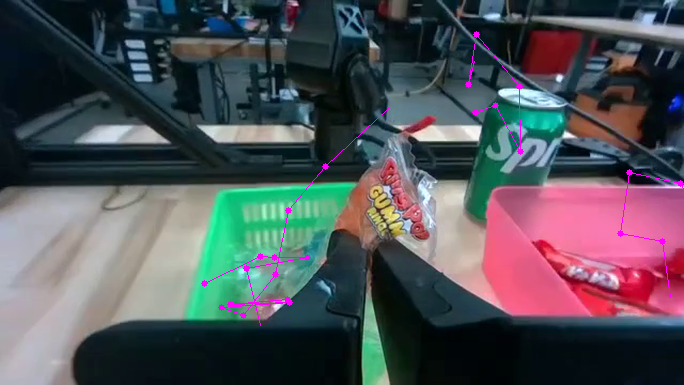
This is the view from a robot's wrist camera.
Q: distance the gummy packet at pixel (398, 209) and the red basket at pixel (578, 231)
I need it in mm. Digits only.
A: 274
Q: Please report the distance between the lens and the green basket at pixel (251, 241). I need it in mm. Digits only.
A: 284
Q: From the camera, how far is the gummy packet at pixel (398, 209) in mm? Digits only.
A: 102
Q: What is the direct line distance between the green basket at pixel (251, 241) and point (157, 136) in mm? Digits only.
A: 310
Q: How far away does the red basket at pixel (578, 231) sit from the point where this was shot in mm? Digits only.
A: 297
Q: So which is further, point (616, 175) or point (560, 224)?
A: point (616, 175)
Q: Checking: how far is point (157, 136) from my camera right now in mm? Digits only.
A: 498
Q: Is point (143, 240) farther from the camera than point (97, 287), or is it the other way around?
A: point (143, 240)
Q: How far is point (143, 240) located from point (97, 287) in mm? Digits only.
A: 57
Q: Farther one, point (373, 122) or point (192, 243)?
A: point (373, 122)
